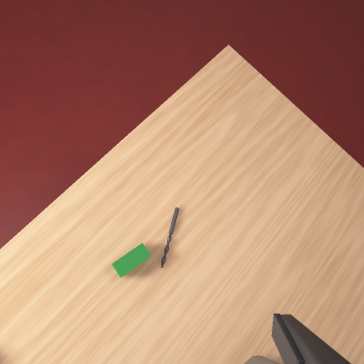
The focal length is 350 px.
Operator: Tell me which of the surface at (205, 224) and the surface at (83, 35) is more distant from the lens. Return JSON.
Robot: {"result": "surface at (83, 35)"}
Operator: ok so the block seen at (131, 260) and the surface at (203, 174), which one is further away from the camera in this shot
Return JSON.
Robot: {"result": "surface at (203, 174)"}
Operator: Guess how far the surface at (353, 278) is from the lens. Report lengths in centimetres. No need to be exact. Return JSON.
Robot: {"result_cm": 46}
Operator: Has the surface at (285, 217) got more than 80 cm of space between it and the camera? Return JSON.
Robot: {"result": false}
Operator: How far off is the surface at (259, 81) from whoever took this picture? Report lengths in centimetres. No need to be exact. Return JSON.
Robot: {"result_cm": 52}
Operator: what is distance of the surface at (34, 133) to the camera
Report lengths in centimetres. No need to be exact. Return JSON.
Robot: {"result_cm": 116}
